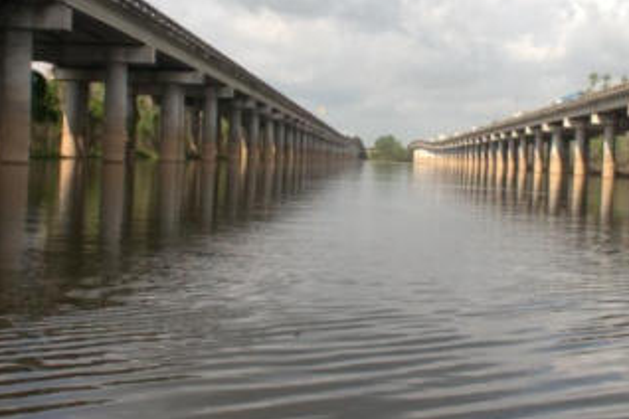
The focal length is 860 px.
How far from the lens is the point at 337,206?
29333 mm

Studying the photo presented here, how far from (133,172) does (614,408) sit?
4340cm

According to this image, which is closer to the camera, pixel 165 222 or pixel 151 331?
pixel 151 331

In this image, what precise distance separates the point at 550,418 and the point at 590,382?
3.71ft

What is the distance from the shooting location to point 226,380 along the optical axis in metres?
6.50

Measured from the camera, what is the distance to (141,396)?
6.03 meters

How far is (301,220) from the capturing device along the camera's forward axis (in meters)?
22.3

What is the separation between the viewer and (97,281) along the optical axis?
10807 mm

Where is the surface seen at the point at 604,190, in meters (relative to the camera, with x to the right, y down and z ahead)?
(18.33, -1.20, 53.58)

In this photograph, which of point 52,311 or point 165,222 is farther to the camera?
point 165,222

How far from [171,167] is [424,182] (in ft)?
67.3

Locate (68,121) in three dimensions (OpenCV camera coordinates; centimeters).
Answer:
(-1789, -651, 6358)

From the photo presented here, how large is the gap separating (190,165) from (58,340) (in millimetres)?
64357

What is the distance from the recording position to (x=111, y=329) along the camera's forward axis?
8.13 meters

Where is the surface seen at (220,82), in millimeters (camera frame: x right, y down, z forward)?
(-8012, -11032, 73953)

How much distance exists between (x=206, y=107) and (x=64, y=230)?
60.6 m

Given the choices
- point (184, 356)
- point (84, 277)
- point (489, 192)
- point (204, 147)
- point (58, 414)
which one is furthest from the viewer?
point (204, 147)

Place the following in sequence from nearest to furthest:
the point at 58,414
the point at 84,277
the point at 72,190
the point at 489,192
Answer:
the point at 58,414
the point at 84,277
the point at 72,190
the point at 489,192

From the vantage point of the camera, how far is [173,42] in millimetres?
58621

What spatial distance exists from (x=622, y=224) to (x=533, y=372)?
1902cm

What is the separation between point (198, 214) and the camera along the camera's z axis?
2197 centimetres

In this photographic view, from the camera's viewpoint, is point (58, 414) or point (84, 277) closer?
point (58, 414)

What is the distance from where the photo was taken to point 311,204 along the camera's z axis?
29547 millimetres
